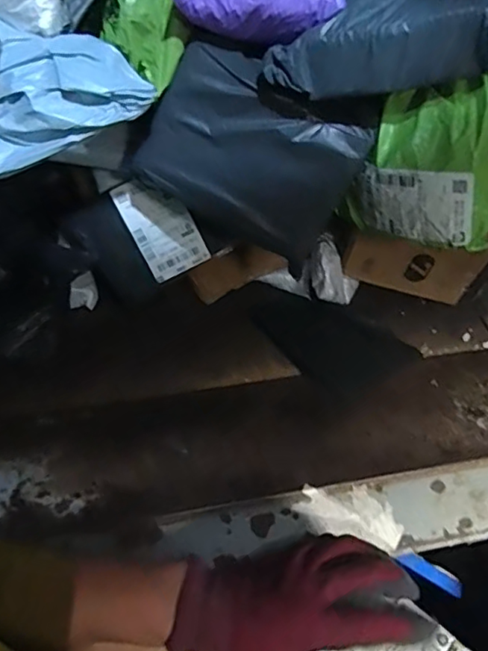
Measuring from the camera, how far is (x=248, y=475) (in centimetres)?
55.9

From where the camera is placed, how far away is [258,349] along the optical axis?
0.72 metres

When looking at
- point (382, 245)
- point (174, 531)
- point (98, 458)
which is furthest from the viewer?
point (382, 245)

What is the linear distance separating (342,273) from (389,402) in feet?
0.64

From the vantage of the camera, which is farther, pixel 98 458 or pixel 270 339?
pixel 270 339

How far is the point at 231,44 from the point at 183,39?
0.05m

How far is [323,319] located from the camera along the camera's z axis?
750 millimetres

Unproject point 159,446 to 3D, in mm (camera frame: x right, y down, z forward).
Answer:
(-89, 126, 591)

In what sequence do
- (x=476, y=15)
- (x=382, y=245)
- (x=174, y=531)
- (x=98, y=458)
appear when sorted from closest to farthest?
(x=476, y=15)
(x=174, y=531)
(x=98, y=458)
(x=382, y=245)

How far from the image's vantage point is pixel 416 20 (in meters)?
0.42

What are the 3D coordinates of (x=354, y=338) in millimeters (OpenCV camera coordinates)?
(151, 16, 738)

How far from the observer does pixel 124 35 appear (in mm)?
485

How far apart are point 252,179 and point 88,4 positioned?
22.6 cm

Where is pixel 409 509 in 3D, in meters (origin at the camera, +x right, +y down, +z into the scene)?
(0.158, 0.174, 0.532)

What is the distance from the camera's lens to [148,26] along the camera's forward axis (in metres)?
0.48

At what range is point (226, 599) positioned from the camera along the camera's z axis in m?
0.38

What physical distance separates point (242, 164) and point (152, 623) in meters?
0.40

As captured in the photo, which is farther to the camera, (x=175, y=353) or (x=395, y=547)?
(x=175, y=353)

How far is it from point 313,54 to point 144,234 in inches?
12.14

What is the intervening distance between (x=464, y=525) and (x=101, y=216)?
0.52 meters

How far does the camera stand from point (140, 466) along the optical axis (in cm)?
56.8

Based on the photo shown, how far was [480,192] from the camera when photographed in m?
0.48
